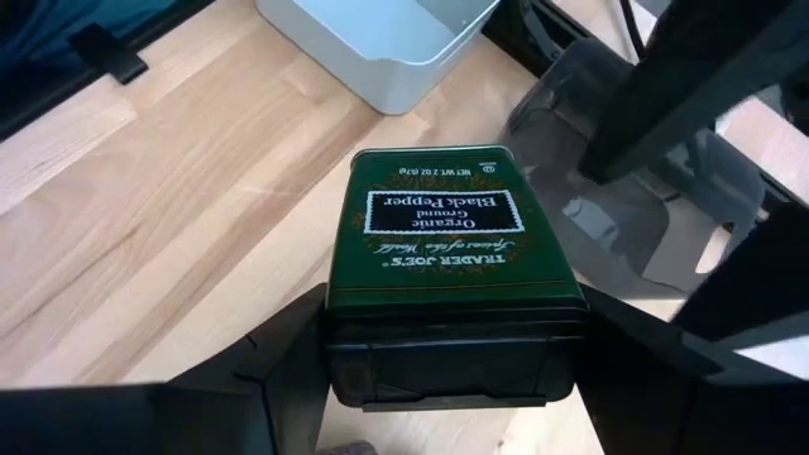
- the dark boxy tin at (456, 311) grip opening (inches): 2
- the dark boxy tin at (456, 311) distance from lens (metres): 0.09
